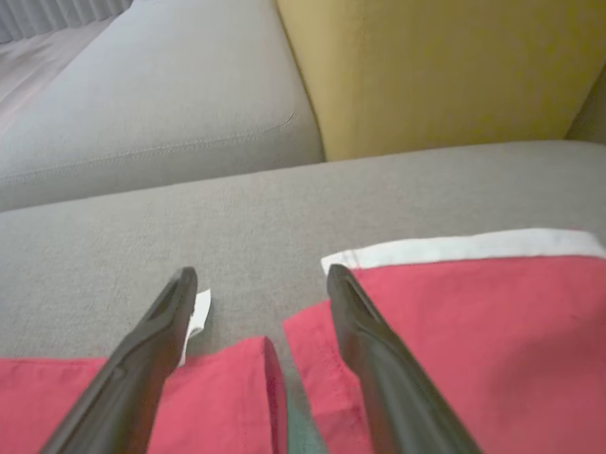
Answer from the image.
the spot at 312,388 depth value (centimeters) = 13.9
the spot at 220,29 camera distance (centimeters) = 73.3
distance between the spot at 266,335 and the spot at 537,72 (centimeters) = 40.6
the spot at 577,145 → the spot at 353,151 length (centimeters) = 22.7
